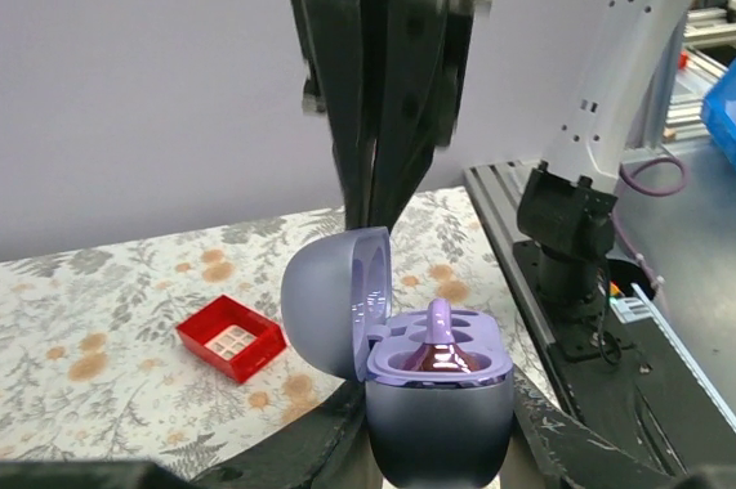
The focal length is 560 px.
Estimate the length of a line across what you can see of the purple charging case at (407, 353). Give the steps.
True size ≈ 5.9 cm
Edges: (325, 238), (494, 475)
Size in the image = √((494 - 325)² + (475 - 238)²) = 291 px
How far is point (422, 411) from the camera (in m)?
0.093
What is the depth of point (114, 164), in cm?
73.0
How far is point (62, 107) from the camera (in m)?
0.674
